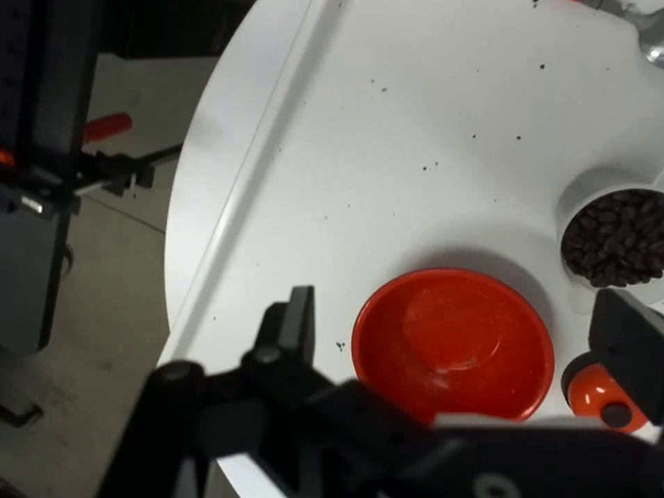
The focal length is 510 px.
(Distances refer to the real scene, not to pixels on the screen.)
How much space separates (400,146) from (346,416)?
1.165 feet

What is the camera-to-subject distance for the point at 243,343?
543 mm

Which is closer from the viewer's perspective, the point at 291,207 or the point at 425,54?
the point at 425,54

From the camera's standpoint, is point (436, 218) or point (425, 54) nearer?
point (425, 54)

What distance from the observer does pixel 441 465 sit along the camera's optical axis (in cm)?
7.6

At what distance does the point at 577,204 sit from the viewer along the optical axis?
32.5 centimetres

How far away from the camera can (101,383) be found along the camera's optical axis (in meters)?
1.66

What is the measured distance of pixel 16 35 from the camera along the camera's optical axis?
0.38 meters

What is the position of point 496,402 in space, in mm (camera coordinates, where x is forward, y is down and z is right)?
(445, 137, 147)

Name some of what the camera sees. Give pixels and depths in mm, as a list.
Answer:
- red bowl (452, 335): 467 mm

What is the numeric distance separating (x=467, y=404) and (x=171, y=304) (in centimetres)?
32.1

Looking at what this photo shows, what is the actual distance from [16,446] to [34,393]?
0.30m

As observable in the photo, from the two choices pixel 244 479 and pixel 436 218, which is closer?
pixel 436 218

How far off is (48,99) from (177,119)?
35.28 inches

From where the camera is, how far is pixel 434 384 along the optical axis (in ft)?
1.57

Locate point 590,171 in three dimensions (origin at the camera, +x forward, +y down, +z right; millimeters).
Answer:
(388, -60, 202)

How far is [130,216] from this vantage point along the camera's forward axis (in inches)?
55.86

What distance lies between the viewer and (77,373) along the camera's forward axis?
5.482ft
